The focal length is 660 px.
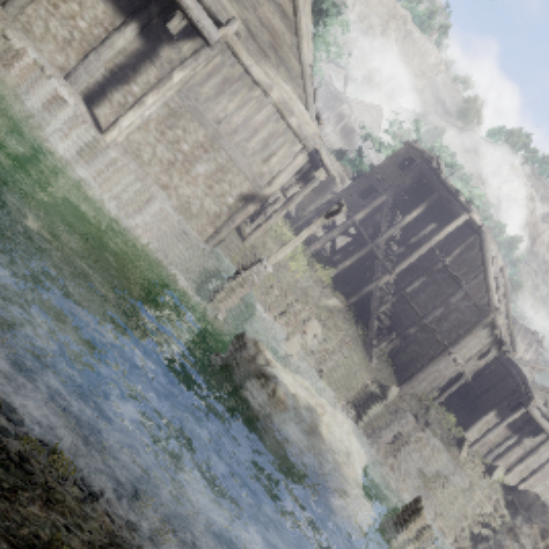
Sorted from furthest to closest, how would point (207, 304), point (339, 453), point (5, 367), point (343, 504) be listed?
point (207, 304), point (339, 453), point (343, 504), point (5, 367)

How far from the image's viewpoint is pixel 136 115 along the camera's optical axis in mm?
23126

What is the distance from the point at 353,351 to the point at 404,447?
592cm

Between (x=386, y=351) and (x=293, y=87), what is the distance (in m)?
17.1

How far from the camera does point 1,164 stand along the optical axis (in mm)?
17481

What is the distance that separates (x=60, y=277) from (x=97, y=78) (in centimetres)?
1197

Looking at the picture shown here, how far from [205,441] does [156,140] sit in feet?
46.5

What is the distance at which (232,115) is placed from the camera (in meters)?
25.6

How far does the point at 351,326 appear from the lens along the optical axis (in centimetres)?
3590

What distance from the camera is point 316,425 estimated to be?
18120 mm

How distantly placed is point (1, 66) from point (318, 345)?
1648 cm

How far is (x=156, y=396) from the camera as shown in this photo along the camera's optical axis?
558 inches

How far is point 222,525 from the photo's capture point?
11.2 metres

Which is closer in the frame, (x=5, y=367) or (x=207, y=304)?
(x=5, y=367)

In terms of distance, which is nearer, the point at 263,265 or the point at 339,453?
the point at 339,453

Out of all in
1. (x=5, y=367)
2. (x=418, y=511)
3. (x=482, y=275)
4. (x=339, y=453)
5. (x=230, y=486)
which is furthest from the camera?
(x=482, y=275)

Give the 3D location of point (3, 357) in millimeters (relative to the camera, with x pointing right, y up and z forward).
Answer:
(-3789, -1238, 9571)

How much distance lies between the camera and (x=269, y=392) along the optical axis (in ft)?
57.1

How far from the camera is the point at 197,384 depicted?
16947 millimetres

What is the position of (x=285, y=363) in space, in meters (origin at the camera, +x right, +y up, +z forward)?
(0.51, -3.64, 25.94)

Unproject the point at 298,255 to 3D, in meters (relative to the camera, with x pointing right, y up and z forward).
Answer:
(1.38, 0.82, 35.64)

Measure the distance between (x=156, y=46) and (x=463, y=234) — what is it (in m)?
21.4
